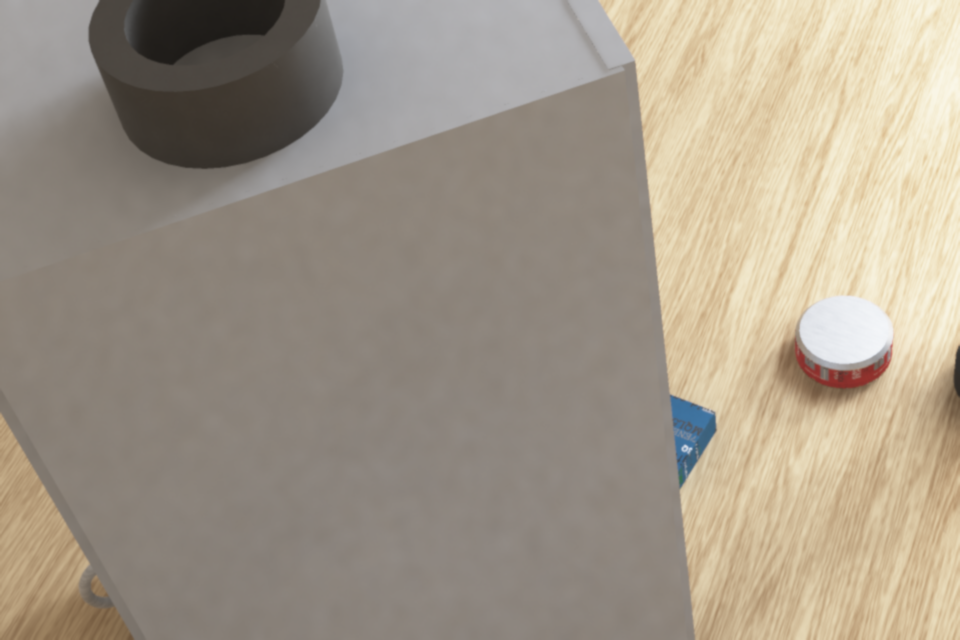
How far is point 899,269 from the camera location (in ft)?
5.268

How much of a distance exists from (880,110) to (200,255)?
110.0 centimetres

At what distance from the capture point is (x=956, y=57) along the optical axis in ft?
5.824

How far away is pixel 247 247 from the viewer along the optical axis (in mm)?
802

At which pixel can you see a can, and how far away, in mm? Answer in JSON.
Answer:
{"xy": [844, 342], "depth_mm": 1516}

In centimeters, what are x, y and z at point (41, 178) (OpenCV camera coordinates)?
(-20.5, -6.6, 80.9)

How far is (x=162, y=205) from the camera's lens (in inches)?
30.93

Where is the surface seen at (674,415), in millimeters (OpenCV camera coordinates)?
(168, 83, 1499)

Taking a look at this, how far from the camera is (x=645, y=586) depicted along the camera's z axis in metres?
1.127

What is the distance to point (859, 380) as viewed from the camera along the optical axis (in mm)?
1514

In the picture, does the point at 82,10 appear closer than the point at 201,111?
No

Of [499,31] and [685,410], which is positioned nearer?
[499,31]

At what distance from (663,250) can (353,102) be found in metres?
0.885

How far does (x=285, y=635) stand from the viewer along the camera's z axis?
3.398 ft

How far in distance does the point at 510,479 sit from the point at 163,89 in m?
0.341

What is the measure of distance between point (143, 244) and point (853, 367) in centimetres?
86.6

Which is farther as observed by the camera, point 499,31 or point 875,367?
point 875,367

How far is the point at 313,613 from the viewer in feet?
3.375
